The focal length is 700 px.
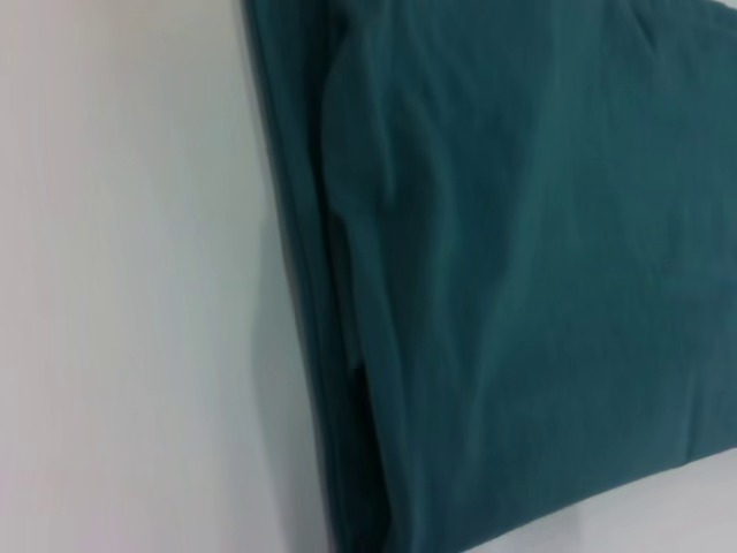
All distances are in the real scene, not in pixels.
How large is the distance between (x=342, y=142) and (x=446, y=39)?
0.209 feet

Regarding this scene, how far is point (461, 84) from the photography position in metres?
0.242

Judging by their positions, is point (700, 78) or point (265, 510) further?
point (700, 78)

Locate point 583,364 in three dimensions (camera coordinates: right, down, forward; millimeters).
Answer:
(79, 30, 252)

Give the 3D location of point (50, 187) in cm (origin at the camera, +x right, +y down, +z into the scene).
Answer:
(-7.3, -2.2, 16.6)

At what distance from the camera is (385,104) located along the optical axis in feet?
0.711

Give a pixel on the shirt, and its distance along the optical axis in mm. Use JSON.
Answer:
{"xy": [518, 289], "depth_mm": 238}

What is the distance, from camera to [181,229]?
18.4 centimetres

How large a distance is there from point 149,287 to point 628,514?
0.648ft

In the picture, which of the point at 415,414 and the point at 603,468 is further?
the point at 603,468

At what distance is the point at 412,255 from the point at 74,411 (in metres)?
0.101

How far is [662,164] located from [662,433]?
13.4 cm

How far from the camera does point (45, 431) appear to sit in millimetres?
153

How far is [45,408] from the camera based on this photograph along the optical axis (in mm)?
155

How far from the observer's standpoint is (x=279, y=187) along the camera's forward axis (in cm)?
20.5

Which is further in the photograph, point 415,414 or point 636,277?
point 636,277

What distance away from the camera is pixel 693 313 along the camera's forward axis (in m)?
0.315

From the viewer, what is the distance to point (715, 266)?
342mm
